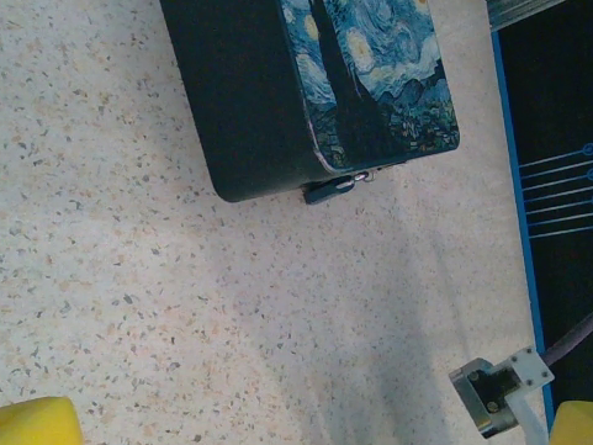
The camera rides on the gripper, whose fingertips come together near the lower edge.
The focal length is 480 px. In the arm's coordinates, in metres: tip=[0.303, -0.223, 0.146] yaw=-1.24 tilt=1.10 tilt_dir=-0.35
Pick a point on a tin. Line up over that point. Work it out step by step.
Tin: pixel (369, 64)
Going straight down, the gripper lands at: (32, 406)
Error right in the image: about 0.110 m
Error up in the image: about 0.174 m
Image right, in the arm's axes = (cos(yaw), sin(yaw)) = (cos(-1.24), sin(-1.24)) = (0.325, -0.946)
Image up, in the arm's axes = (-sin(yaw), cos(yaw)) = (0.946, 0.325)
Move = error right * image right + error up * image up = 0.110 * (0.325, -0.946) + 0.174 * (0.946, 0.325) = (0.200, -0.048) m
New position = tip + move = (0.303, -0.223) + (0.200, -0.048) = (0.503, -0.271) m
Length of the move = sqrt(0.200^2 + (-0.048)^2) = 0.206 m
Lined up to begin with (within 0.02 m)? 0.206 >= 0.02, so no
